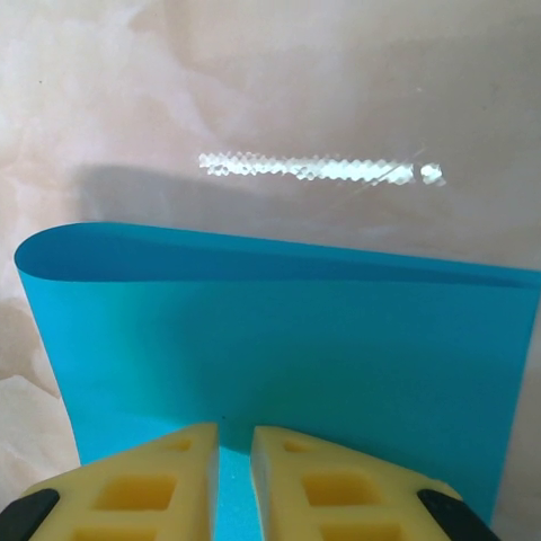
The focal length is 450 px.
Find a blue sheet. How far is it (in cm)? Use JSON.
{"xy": [387, 355], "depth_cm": 7.2}
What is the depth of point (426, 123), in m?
0.062
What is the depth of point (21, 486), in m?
0.150
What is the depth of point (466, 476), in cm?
7.3
